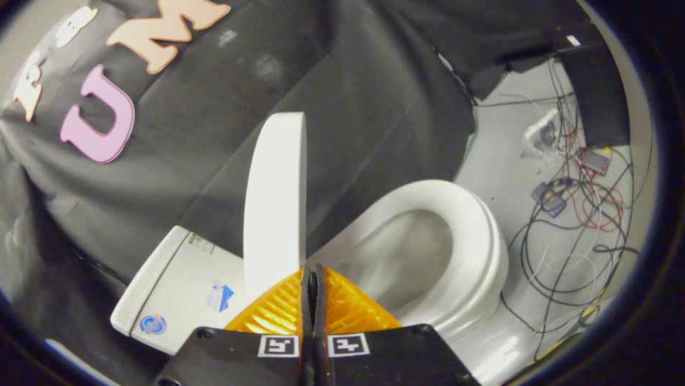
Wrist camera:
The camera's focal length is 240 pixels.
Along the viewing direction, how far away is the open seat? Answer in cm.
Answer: It's 28.2 centimeters away.
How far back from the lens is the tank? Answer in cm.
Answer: That's 28.9 centimeters.
